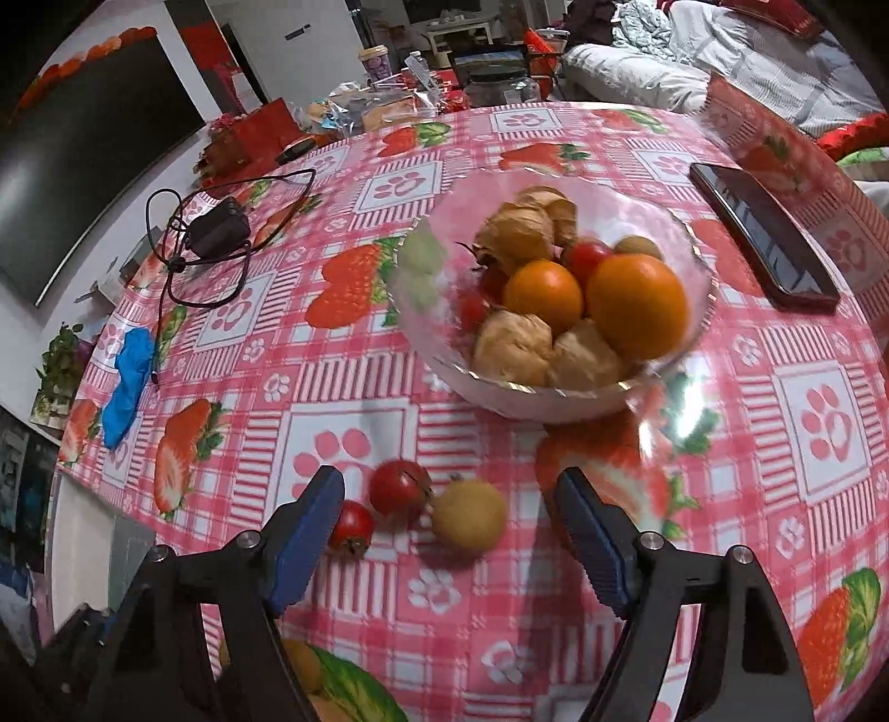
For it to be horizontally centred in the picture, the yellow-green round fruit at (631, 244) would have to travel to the left.
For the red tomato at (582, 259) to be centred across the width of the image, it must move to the left.
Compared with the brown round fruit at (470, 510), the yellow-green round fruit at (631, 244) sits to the right in the photo.
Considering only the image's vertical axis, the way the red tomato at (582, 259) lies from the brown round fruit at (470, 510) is up.
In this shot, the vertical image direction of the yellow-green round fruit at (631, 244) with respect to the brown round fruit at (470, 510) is up.
